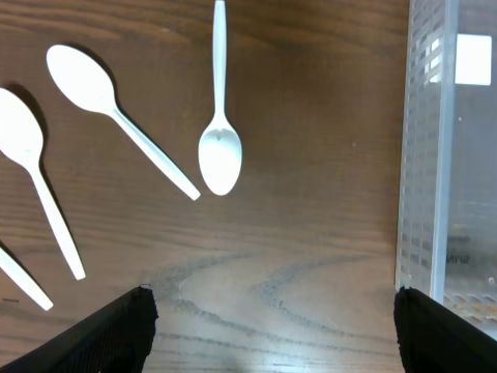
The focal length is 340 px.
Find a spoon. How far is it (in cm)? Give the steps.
Location: (84, 82)
Endpoints: (50, 48), (198, 196)
Apparent span = √((198 - 50)² + (196 - 48)²) = 209 px
Physical span ≈ 17.5 cm
Distance = focal length × physical span / apparent span = 340 × 17.5 / 209 = 28.5 cm
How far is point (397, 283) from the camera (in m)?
0.303
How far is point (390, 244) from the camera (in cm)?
30.4
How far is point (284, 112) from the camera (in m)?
0.298
